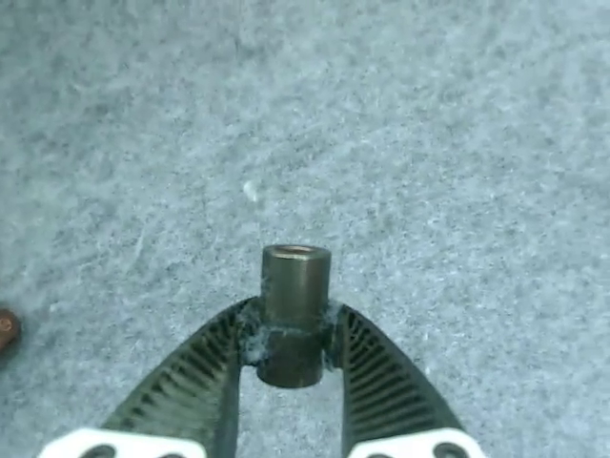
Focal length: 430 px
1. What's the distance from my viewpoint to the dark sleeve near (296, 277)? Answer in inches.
It's about 4.1 in away.
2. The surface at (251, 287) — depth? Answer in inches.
The camera is 7.2 in from the surface at (251, 287).
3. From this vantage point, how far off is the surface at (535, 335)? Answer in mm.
Somewhere near 169 mm.
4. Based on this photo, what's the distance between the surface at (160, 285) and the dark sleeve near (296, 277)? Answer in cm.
approx 10.4 cm
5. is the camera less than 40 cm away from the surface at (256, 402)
yes
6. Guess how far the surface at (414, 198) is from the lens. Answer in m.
I'd say 0.177 m.
